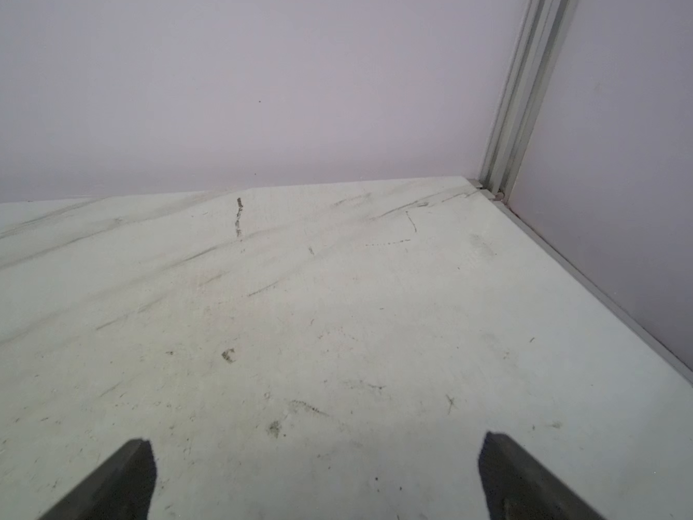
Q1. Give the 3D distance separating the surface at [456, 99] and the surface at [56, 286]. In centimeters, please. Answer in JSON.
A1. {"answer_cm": 44.3}

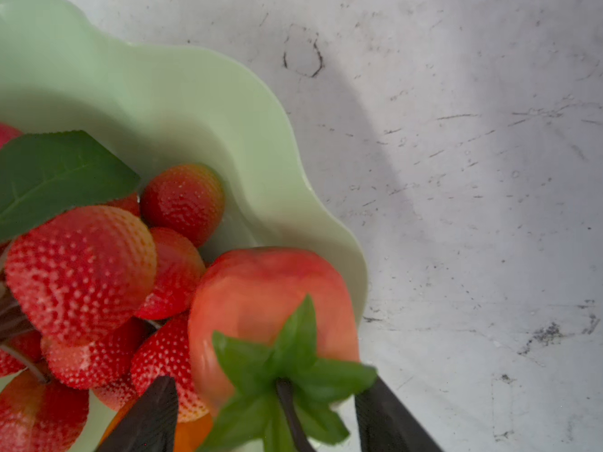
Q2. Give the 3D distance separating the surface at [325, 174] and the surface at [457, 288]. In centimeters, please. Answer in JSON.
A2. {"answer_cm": 10.4}

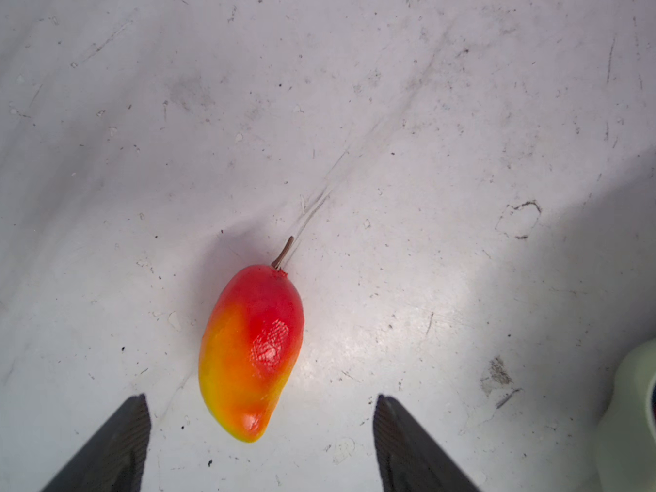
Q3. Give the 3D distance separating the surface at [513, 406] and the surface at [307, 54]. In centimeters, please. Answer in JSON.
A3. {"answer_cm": 22.6}

